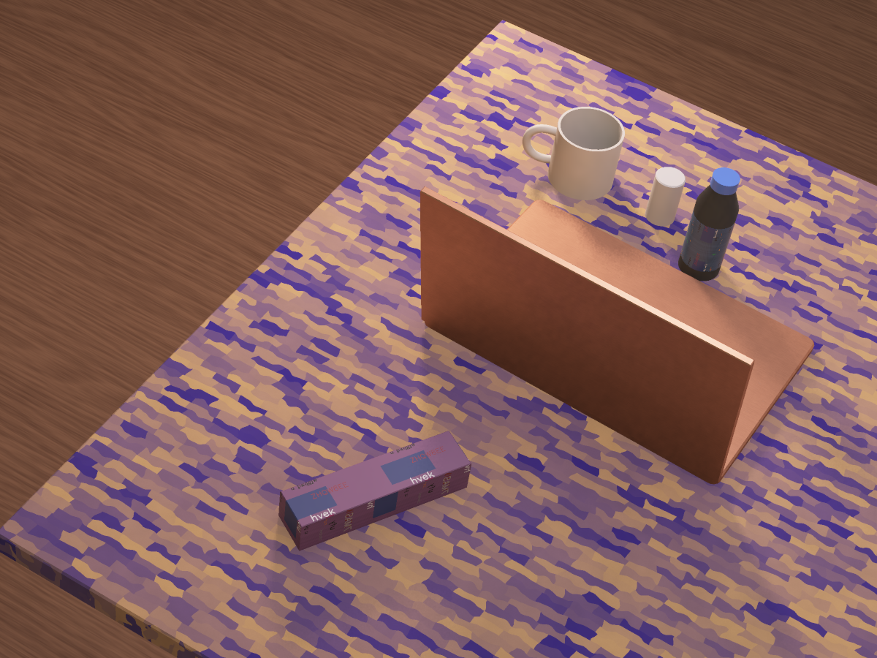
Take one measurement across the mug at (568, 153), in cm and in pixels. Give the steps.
True size ≈ 10.2 cm
Endpoints: (559, 192), (581, 106)
Size in pixels = sqrt((581 - 559)^2 + (192 - 106)^2) = 89 px
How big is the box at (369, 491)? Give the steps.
True size ≈ 18.9 cm
Endpoints: (284, 523), (465, 455)
Size in pixels = sqrt((465 - 284)^2 + (523 - 455)^2) = 193 px
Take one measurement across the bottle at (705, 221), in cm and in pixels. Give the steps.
True size ≈ 4.6 cm
Endpoints: (691, 217), (732, 230)
Size in pixels = sqrt((732 - 691)^2 + (230 - 217)^2) = 43 px
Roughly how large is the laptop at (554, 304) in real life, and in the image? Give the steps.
True size ≈ 41.3 cm
Endpoints: (420, 235), (766, 414)
Size in pixels = sqrt((766 - 420)^2 + (414 - 235)^2) = 390 px
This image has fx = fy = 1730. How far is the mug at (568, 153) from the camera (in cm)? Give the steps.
Distance from the camera = focal length * true size / size in pixels = 1730 * 10.2 / 89 = 198.3 cm
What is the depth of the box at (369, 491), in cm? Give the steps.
Distance from the camera = focal length * true size / size in pixels = 1730 * 18.9 / 193 = 169.4 cm
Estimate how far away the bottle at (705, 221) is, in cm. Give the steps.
Distance from the camera = focal length * true size / size in pixels = 1730 * 4.6 / 43 = 185.1 cm
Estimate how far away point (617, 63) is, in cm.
355.1
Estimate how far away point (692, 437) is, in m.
1.705
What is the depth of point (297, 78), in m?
3.408
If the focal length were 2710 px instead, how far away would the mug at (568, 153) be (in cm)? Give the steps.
Distance from the camera = focal length * true size / size in pixels = 2710 * 10.2 / 89 = 310.6 cm
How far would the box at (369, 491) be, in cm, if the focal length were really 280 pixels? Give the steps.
Distance from the camera = focal length * true size / size in pixels = 280 * 18.9 / 193 = 27.4 cm
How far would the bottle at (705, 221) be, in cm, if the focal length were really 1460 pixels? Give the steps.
Distance from the camera = focal length * true size / size in pixels = 1460 * 4.6 / 43 = 156.2 cm
